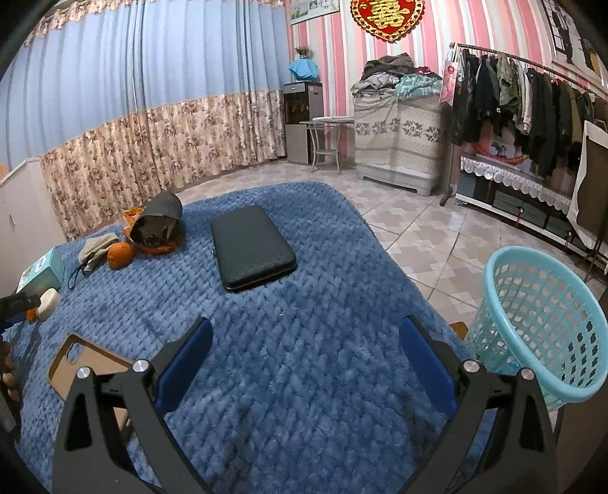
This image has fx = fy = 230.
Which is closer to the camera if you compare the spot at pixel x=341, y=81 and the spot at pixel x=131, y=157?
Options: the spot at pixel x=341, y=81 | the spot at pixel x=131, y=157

the spot at pixel x=131, y=157

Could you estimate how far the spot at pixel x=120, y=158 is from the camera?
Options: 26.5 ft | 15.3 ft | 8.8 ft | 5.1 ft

5.1 ft

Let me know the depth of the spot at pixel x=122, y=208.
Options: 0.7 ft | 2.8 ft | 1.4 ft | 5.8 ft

5.8 ft

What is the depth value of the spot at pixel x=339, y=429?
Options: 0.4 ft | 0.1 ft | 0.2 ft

0.4 ft

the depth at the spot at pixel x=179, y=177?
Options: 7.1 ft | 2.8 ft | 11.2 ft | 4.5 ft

7.1 ft

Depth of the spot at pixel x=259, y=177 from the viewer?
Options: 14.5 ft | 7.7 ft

7.7 ft

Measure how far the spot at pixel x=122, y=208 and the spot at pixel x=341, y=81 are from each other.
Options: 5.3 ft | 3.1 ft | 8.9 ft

8.9 ft

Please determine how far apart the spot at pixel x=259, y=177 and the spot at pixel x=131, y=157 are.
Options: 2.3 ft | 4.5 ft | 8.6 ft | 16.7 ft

4.5 ft

